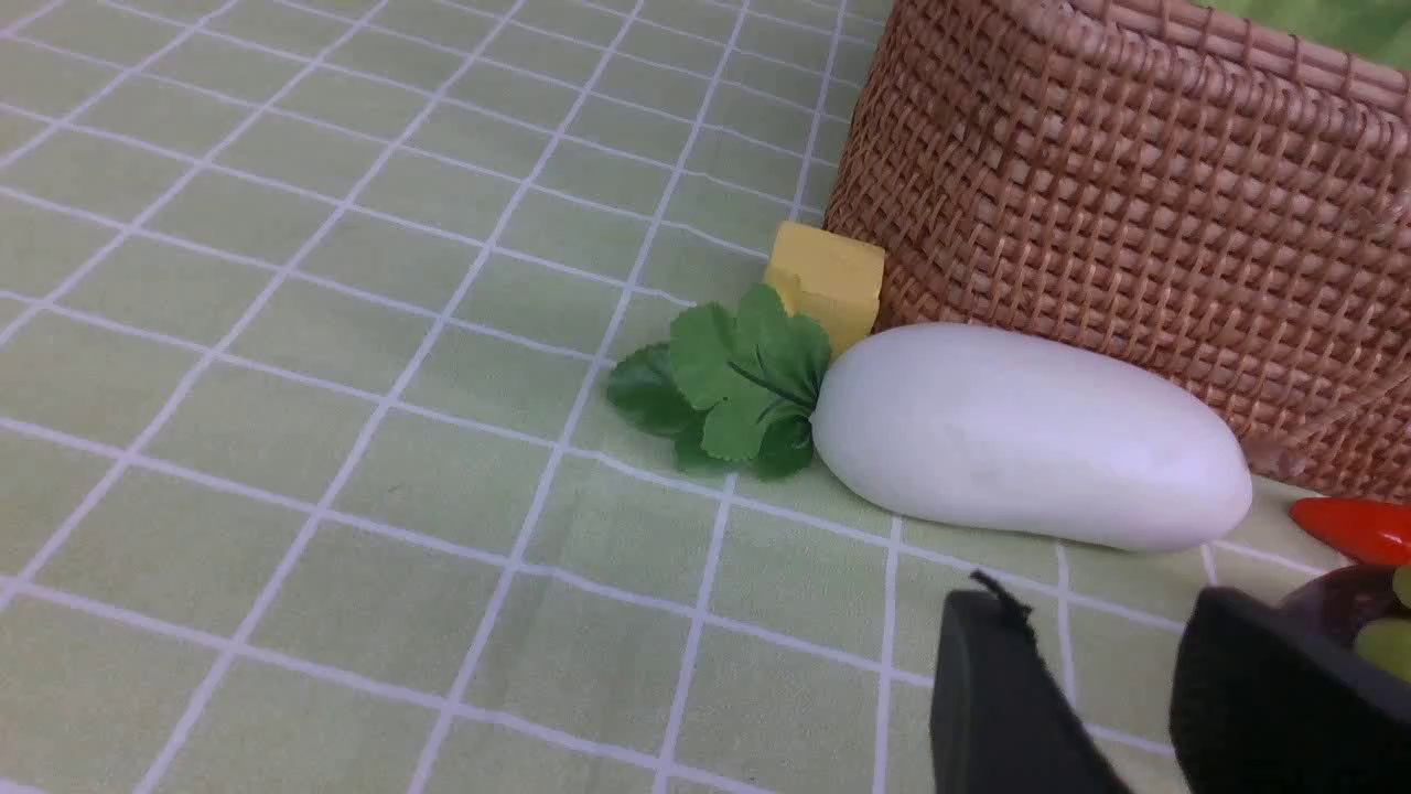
Q: Would the radish @ (1024, 436) make it through a 3.3 in-wide passage?
A: Yes
Q: What's the physical length of the radish @ (1024, 436)? In inches, please.
A: 4.5 in
Q: What's the camera's distance to the radish @ (1024, 436)? In inches, please.
A: 9.6 in
